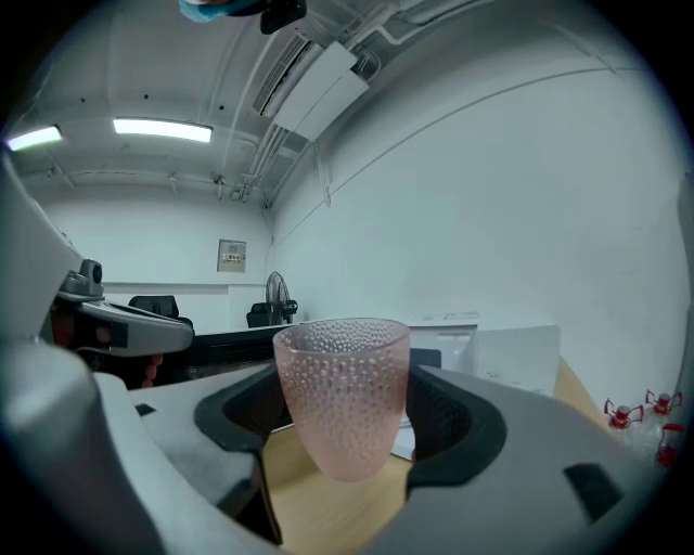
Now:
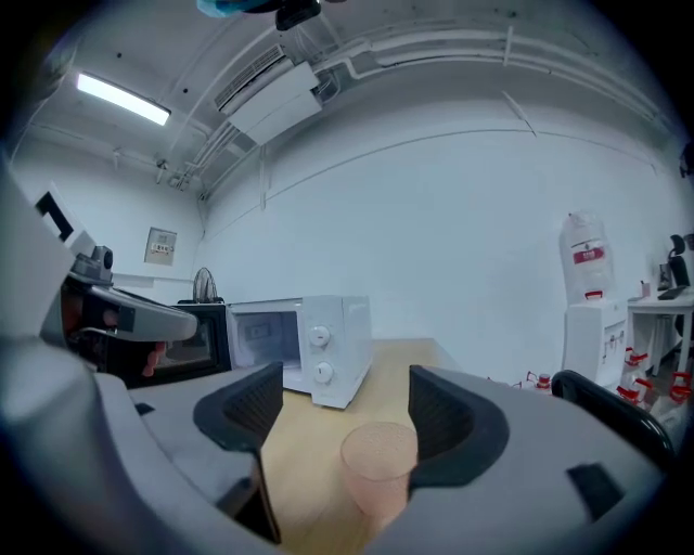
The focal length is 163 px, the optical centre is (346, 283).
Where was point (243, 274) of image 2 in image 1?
[315, 275]
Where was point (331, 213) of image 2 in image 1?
[411, 194]
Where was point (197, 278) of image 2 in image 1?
[269, 282]
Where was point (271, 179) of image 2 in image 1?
[332, 172]
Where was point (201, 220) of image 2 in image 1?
[268, 227]
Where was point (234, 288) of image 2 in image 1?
[307, 290]
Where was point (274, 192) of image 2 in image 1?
[338, 184]
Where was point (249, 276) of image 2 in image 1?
[322, 277]
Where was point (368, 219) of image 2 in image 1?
[462, 195]
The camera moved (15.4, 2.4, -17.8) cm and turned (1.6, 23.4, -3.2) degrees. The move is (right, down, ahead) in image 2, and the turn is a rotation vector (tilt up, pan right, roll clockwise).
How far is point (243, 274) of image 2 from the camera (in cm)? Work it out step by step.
Same point in image 1: (315, 275)
Lens distortion: too large to triangulate
Depth ≈ 156.7 cm
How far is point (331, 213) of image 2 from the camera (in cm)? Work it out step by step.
Same point in image 1: (411, 194)
Lens distortion: too large to triangulate
Depth ≈ 118.2 cm
